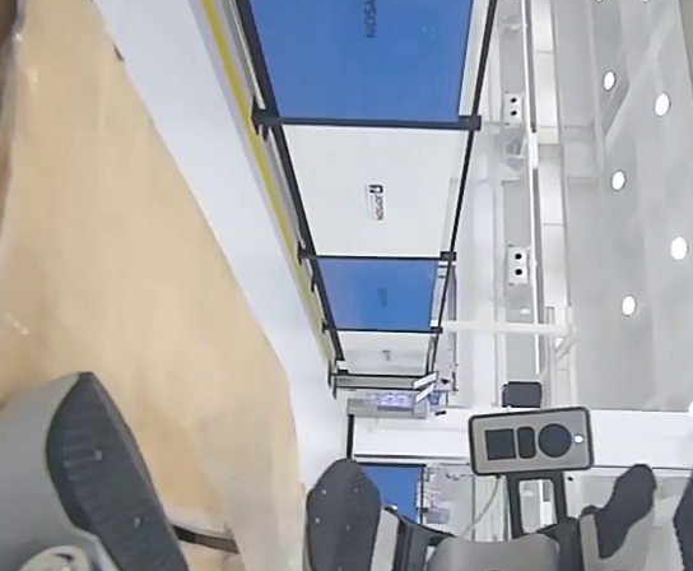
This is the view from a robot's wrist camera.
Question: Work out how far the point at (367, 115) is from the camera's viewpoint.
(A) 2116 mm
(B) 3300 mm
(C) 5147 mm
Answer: B

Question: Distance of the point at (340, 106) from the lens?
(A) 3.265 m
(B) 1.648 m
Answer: A

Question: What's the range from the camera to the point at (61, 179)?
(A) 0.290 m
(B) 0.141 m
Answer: B

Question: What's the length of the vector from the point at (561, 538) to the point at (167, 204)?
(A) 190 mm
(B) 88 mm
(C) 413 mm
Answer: A

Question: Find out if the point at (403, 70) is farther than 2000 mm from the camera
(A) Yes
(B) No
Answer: A

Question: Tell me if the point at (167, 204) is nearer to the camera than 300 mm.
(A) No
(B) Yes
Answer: B

